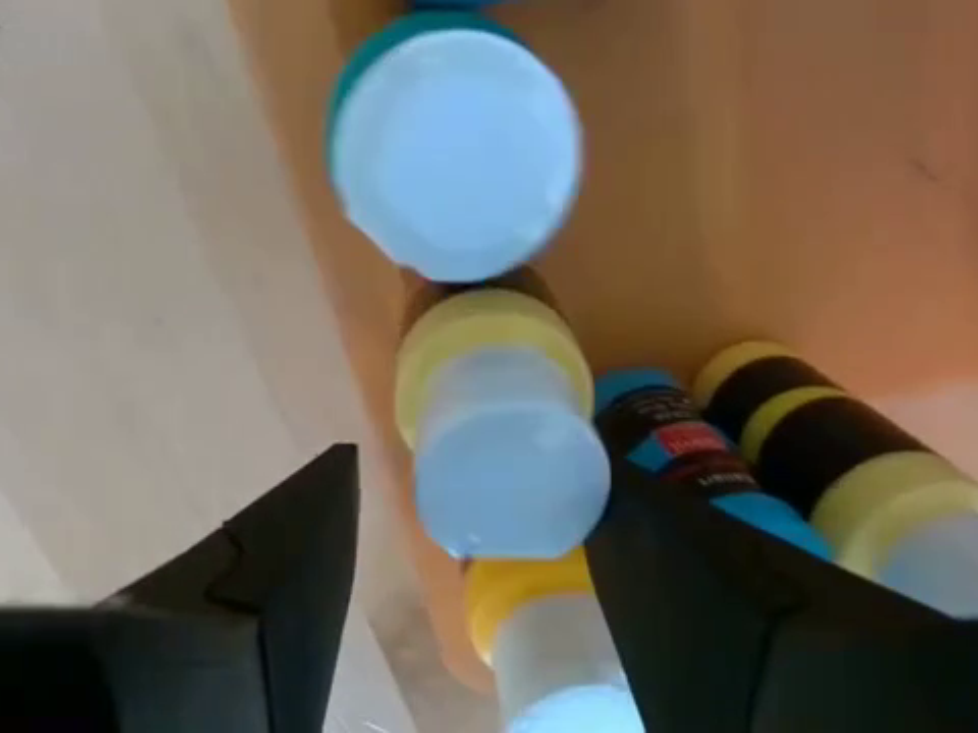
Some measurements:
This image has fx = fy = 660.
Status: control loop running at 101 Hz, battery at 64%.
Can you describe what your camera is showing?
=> Black gripper fingers are on either side of a yellow bottle with a pale cap, with other colourful bottles nearby in an orange-brown container.
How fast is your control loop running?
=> 101 Hz
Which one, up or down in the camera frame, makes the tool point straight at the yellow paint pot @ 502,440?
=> up
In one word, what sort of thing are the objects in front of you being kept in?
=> Box
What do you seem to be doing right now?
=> I seem to be picking up a small bottle with a white cap from among several others.
